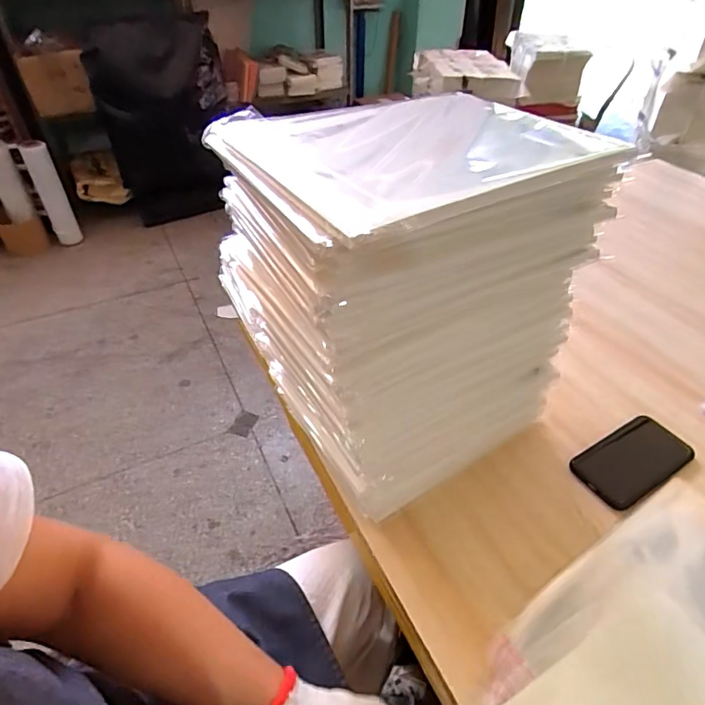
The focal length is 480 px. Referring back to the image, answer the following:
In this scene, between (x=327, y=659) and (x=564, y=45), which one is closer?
(x=327, y=659)

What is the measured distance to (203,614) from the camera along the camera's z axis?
1.254 ft

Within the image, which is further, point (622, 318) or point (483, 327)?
point (622, 318)

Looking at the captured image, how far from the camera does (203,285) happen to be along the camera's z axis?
2.216 meters

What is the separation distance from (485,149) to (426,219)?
20.7 centimetres

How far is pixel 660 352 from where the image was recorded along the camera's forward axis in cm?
74.1

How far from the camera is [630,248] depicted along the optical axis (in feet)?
2.984

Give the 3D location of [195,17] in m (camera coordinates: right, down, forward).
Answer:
(-0.768, -1.644, 2.360)

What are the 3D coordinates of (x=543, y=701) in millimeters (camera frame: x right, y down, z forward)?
(164, 301, 415)

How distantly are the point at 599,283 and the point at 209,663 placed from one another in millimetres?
777

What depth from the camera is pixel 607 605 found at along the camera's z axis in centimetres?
46.7

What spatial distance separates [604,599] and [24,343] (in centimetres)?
227.9

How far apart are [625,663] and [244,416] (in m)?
1.395

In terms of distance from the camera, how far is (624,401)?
65.8cm

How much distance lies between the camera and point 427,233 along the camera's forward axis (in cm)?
32.9

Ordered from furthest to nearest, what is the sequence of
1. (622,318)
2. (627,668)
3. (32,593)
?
1. (622,318)
2. (627,668)
3. (32,593)

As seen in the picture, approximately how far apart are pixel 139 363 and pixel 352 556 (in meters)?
1.535

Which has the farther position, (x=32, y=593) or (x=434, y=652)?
(x=434, y=652)

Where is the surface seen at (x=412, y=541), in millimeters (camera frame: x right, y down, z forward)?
(65, 205, 521)

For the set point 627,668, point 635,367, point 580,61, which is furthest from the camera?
point 580,61

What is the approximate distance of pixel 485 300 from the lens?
394 millimetres

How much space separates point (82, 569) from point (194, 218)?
99.13 inches

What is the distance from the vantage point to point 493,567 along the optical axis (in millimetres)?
501
